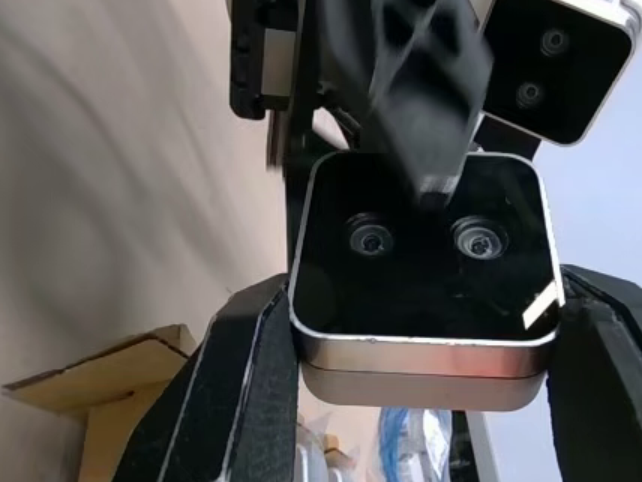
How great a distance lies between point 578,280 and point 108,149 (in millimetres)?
202

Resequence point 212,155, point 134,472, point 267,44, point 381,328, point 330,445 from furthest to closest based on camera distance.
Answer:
point 212,155 → point 330,445 → point 267,44 → point 381,328 → point 134,472

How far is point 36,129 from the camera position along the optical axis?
0.210 metres

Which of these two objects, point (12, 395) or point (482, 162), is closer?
point (482, 162)

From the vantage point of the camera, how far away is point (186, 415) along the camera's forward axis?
0.067 meters

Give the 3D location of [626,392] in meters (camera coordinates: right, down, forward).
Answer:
(0.034, 0.017, 0.063)

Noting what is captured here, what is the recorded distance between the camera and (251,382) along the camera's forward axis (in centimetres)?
7.0

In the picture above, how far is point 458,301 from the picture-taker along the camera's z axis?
0.298 feet

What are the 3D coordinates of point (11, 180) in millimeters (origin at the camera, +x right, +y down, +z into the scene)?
(-96, -19, 190)

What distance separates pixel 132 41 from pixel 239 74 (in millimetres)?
158

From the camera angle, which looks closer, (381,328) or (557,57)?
(381,328)

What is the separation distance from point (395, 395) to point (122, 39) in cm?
24.4

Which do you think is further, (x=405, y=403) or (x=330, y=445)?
(x=330, y=445)

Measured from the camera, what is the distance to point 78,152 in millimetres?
226

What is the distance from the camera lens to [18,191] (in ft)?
0.628

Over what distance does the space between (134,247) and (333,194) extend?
0.151m

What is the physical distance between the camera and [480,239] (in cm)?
9.8

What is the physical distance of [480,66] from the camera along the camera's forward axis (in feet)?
0.298

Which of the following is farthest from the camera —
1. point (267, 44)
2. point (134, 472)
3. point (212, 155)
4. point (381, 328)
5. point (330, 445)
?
point (212, 155)

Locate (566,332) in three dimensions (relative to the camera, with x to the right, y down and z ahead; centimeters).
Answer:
(3.5, 1.3, 8.3)

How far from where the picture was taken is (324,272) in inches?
3.85

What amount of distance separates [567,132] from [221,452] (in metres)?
0.139

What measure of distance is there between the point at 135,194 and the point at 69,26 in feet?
0.238
